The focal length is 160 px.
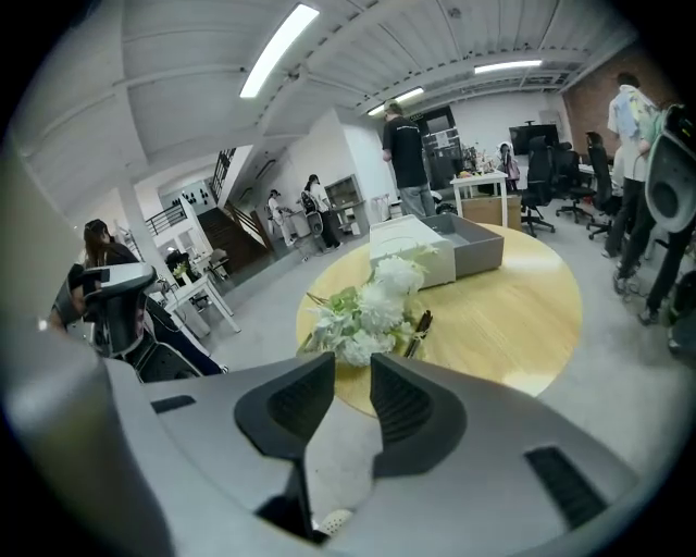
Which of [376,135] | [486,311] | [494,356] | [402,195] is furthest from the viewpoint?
[376,135]

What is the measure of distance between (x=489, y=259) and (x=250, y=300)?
10.132 feet

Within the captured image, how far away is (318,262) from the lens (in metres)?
2.970

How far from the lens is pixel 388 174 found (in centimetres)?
384.3

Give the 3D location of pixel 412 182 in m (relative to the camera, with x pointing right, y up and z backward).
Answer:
(0.575, 0.884, -1.398)

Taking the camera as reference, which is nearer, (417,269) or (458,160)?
(417,269)

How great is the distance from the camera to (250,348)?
1.424 m

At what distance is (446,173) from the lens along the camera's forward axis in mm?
3966

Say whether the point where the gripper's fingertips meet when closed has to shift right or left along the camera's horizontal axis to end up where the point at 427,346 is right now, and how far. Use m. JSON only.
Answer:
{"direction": "right", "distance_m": 0.102}

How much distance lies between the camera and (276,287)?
2620mm

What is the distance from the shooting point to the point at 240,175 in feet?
11.957

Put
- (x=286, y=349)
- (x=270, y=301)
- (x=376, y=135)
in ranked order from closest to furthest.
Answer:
(x=286, y=349), (x=270, y=301), (x=376, y=135)

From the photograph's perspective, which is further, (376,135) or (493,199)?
(376,135)

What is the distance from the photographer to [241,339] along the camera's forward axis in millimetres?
1602

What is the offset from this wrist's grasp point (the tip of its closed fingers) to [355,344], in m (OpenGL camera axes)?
(0.009, -0.023, -0.063)

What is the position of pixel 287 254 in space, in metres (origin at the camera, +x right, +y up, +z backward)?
(-1.391, 0.433, -3.335)

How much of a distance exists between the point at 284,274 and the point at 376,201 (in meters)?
2.558

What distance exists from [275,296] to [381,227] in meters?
2.313

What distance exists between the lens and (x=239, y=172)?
3.405 metres

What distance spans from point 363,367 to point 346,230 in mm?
4101

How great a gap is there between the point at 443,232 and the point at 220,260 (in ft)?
15.426

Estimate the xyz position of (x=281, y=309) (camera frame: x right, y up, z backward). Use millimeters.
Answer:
(-899, -443, -1928)

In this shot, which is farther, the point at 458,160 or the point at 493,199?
the point at 458,160

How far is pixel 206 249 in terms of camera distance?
11.163 feet

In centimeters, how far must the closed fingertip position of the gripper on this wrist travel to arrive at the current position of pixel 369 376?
10.4

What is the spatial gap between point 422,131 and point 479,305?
5.750 metres

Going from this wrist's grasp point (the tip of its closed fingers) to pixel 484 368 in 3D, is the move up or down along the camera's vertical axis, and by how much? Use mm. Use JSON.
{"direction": "down", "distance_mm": 48}
